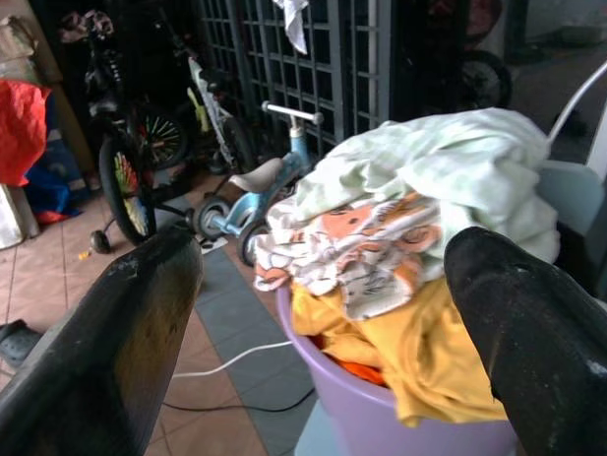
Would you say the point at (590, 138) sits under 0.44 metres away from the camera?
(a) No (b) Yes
(a) No
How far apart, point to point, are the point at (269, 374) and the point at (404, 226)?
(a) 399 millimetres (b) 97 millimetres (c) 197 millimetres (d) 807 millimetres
(d) 807 millimetres
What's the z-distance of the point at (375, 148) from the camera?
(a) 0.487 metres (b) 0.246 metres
(a) 0.487 metres
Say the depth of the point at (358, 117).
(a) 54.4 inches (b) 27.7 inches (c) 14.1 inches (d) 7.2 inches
(a) 54.4 inches
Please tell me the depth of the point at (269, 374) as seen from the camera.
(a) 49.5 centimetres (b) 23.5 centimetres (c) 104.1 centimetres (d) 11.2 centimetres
(c) 104.1 centimetres
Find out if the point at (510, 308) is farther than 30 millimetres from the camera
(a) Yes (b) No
(a) Yes
